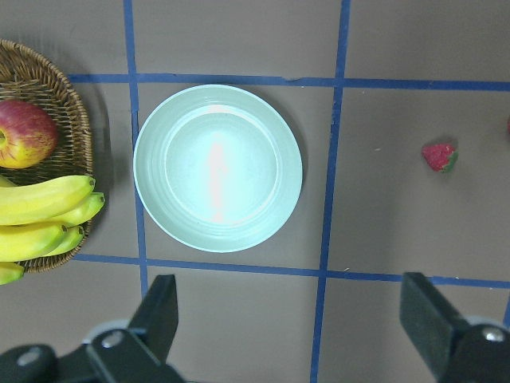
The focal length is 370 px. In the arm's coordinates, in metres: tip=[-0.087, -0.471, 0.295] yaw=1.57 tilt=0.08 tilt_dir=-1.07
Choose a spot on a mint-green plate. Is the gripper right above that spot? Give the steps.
Mint-green plate: at (218, 169)
Spot straight below the gripper: (293, 165)
Error right in the picture ≈ -0.090 m
Error up in the picture ≈ -0.007 m
Picture right, in the arm's axes = (cos(yaw), sin(yaw)) = (cos(1.57), sin(1.57)) = (0.001, 1.000)
Picture up, in the arm's axes = (-sin(yaw), cos(yaw)) = (-1.000, 0.001)
Move = error right × picture right + error up × picture up = -0.090 × (0.001, 1.000) + (-0.007) × (-1.000, 0.001) = (0.007, -0.090) m
New position = tip + move = (-0.087, -0.471) + (0.007, -0.090) = (-0.080, -0.561) m
Distance to move = √(0.007² + (-0.090)²) = 0.090 m
Lined up (within 0.02 m)? 0.090 ≥ 0.02, so no
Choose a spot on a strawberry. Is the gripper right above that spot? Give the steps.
Strawberry: at (440, 155)
Spot straight below the gripper: (293, 165)
Error right in the picture ≈ 0.158 m
Error up in the picture ≈ 0.010 m
Picture right, in the arm's axes = (cos(yaw), sin(yaw)) = (cos(1.57), sin(1.57)) = (0.001, 1.000)
Picture up, in the arm's axes = (-sin(yaw), cos(yaw)) = (-1.000, 0.001)
Move = error right × picture right + error up × picture up = 0.158 × (0.001, 1.000) + 0.010 × (-1.000, 0.001) = (-0.010, 0.158) m
New position = tip + move = (-0.087, -0.471) + (-0.010, 0.158) = (-0.097, -0.313) m
Distance to move = √((-0.010)² + 0.158²) = 0.158 m
Lined up (within 0.02 m)? 0.158 ≥ 0.02, so no
